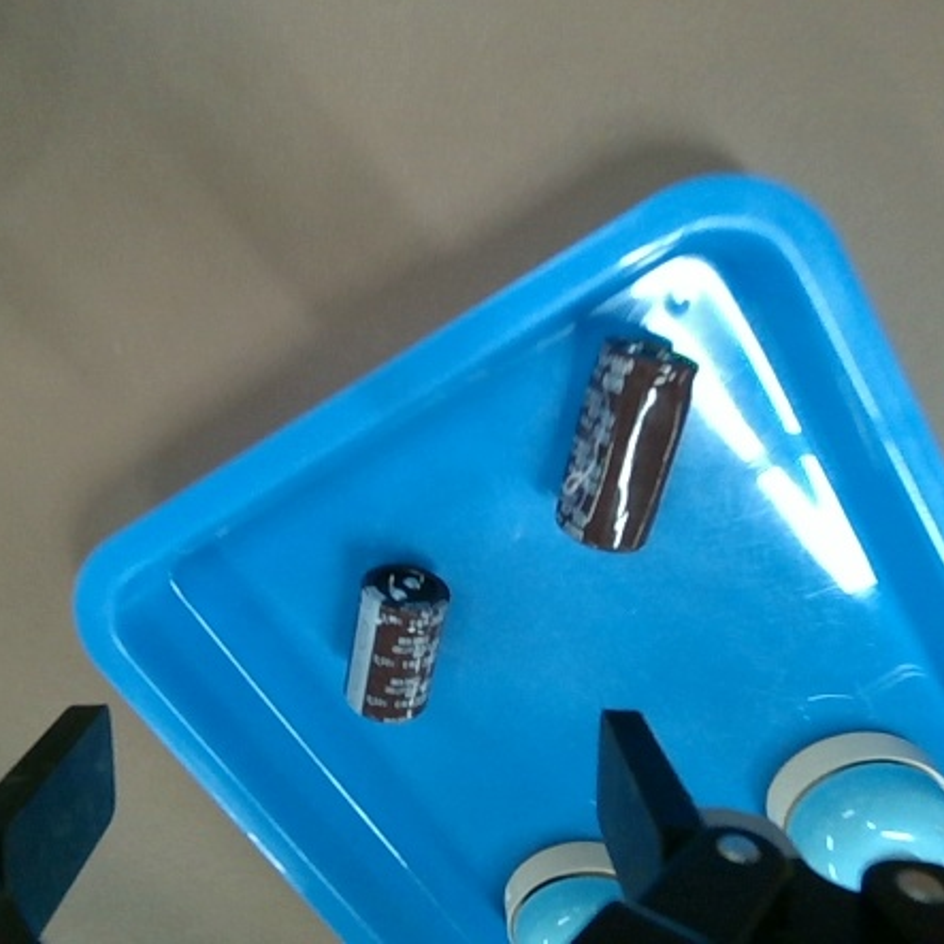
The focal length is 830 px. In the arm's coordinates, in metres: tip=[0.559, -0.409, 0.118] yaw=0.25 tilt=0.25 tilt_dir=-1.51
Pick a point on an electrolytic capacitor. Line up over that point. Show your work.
Electrolytic capacitor: at (403, 608)
Going straight down, the gripper lands at: (393, 505)
Error right in the image ≈ 0.004 m
Error up in the image ≈ -0.024 m
Image right, in the arm's axes = (cos(yaw), sin(yaw)) = (cos(0.25), sin(0.25)) = (0.969, 0.247)
Image up, in the arm's axes = (-sin(yaw), cos(yaw)) = (-0.247, 0.969)
Move = error right * image right + error up * image up = 0.004 * (0.969, 0.247) + (-0.024) * (-0.247, 0.969) = (0.010, -0.022) m
New position = tip + move = (0.559, -0.409) + (0.010, -0.022) = (0.569, -0.431) m
Distance to move = sqrt(0.010^2 + (-0.022)^2) = 0.024 m
Lined up already (within 0.02 m)? 0.024 >= 0.02, so no
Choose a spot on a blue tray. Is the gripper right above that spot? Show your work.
Blue tray: at (815, 593)
Going straight down, the gripper lands at: (393, 505)
Error right in the image ≈ 0.146 m
Error up in the image ≈ -0.033 m
Image right, in the arm's axes = (cos(yaw), sin(yaw)) = (cos(0.25), sin(0.25)) = (0.969, 0.247)
Image up, in the arm's axes = (-sin(yaw), cos(yaw)) = (-0.247, 0.969)
Move = error right * image right + error up * image up = 0.146 * (0.969, 0.247) + (-0.033) * (-0.247, 0.969) = (0.150, 0.004) m
New position = tip + move = (0.559, -0.409) + (0.150, 0.004) = (0.709, -0.405) m
Distance to move = sqrt(0.150^2 + 0.004^2) = 0.150 m
Lined up (within 0.02 m)? 0.150 >= 0.02, so no
